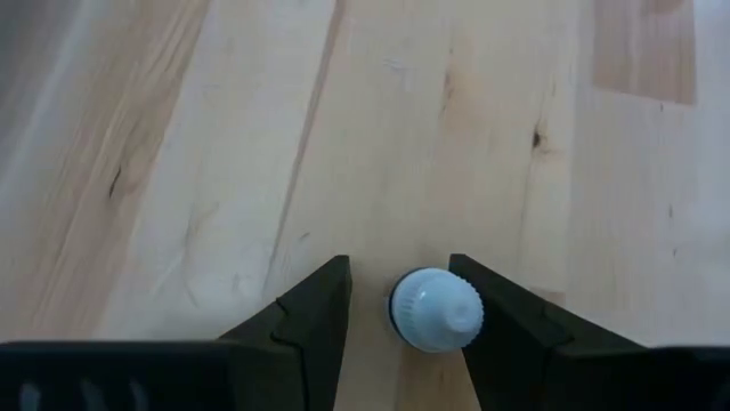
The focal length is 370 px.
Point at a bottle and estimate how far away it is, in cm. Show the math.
Pixel: (436, 308)
Edge pixels: (417, 347), (454, 274)
Span in pixels = √((454 - 417)² + (347 - 274)²) = 82 px
Physical span ≈ 1.8 cm
Depth = focal length × physical span / span in pixels = 370 × 1.8 / 82 = 8.1 cm
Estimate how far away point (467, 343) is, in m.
0.08
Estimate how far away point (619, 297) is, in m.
0.10
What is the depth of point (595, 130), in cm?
11.4
